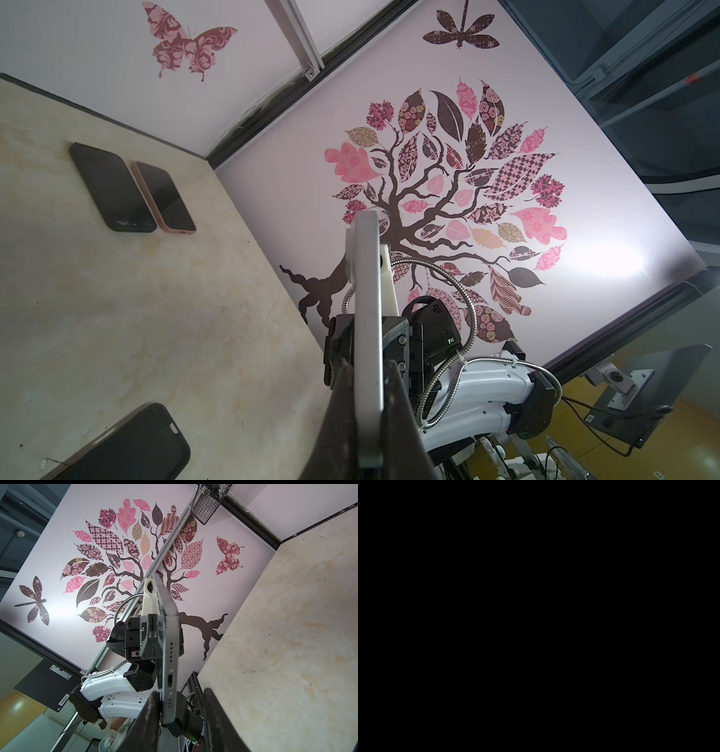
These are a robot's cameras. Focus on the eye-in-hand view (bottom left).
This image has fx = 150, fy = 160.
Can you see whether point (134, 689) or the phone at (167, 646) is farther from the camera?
Point (134, 689), by depth.
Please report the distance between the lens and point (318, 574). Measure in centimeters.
Depth: 39.3 centimeters.
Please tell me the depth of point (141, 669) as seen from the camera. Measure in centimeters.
Depth: 34.6 centimeters.
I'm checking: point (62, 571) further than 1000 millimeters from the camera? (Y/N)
N
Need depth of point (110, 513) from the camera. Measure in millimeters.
It's roughly 673 millimeters from the lens.
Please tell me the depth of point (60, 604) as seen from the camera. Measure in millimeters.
I'd estimate 703 millimeters.
